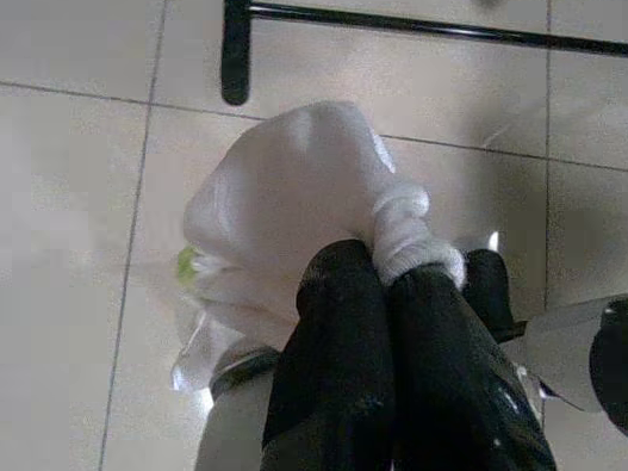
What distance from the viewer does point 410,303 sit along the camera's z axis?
0.227 feet

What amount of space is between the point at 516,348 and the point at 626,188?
1.277 ft

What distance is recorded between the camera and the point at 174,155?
64.8cm

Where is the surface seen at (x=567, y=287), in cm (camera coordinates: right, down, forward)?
(37.2, 7.7, 68.5)

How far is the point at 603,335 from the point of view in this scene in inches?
13.76

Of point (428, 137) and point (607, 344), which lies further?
point (428, 137)

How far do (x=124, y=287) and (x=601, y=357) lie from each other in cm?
53.9

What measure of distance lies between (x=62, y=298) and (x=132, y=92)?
0.925 feet

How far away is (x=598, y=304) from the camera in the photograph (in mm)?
391

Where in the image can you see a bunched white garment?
(288, 190)

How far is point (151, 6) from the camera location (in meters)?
0.66

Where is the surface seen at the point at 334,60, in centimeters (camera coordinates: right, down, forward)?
(2.9, -24.7, 67.4)

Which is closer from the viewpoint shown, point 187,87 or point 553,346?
point 553,346

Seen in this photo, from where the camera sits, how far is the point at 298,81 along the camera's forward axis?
668 millimetres

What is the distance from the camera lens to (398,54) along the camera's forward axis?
0.69 meters

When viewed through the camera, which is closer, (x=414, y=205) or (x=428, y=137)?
(x=414, y=205)

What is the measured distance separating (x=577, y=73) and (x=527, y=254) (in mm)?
295

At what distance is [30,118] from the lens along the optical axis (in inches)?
25.10
